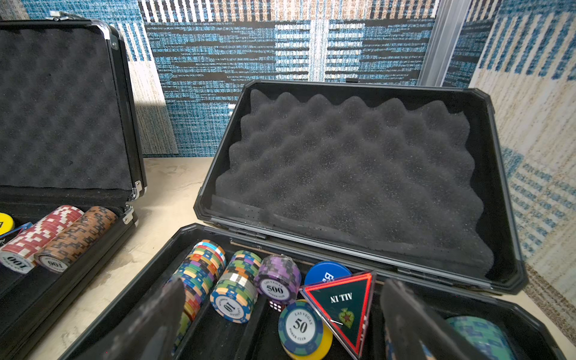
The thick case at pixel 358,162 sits 0.209 meters from the gripper's fingertips.
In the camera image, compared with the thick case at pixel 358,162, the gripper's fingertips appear lower.
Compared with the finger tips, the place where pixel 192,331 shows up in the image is lower.
